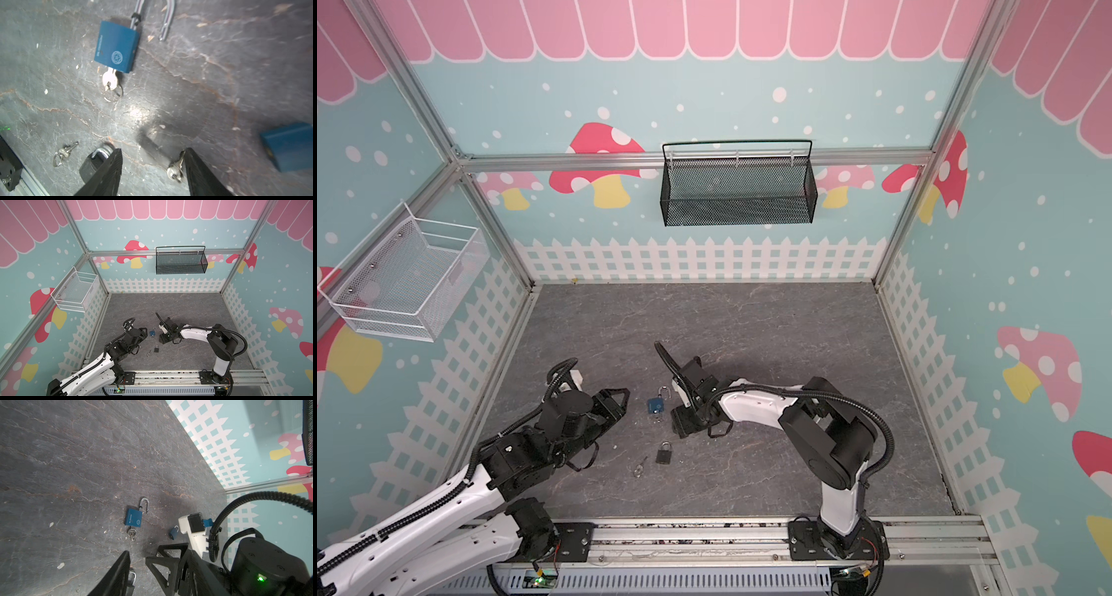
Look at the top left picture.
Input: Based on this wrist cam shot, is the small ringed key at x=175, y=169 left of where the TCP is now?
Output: No
